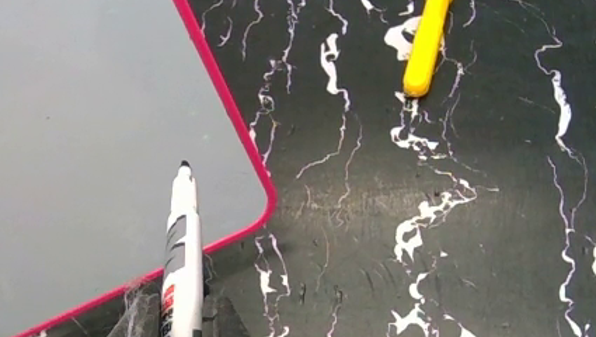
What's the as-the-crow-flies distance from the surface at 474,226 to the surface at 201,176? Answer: 6.6 inches
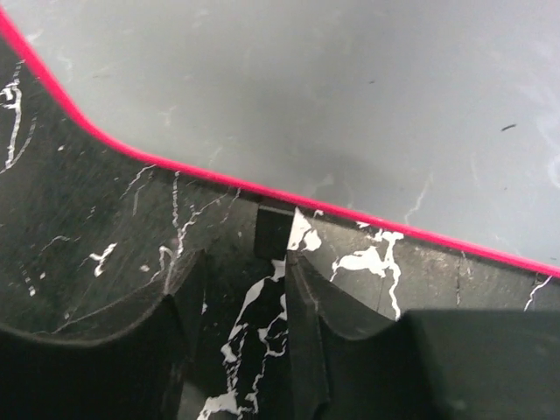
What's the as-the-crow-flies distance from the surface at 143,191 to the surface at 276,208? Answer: 2.4 inches
